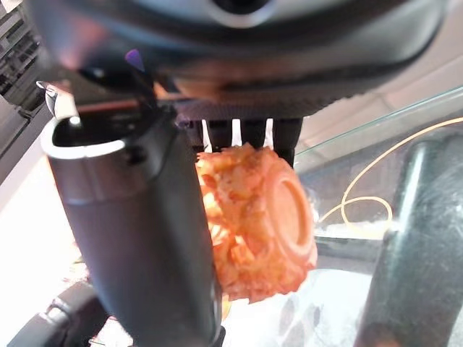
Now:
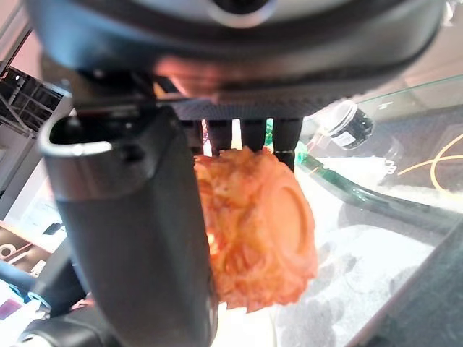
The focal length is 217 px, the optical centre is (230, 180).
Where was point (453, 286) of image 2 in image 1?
[404, 310]
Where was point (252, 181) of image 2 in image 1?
moved
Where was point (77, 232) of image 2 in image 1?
on the gripper
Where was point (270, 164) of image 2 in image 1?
moved
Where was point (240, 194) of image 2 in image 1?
moved
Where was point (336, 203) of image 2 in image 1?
hidden
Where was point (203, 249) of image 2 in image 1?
on the gripper
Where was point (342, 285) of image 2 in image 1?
[316, 343]
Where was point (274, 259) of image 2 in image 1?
moved
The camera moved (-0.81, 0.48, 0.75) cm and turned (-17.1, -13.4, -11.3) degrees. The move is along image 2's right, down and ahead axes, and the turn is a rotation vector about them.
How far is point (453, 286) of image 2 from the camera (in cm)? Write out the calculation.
In image 1: (404, 310)
Lens distortion: too large to triangulate
Estimated depth ≈ 18.5 cm
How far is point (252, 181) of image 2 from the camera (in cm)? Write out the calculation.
In image 1: it moved, so can't triangulate
Estimated depth ≈ 9.7 cm
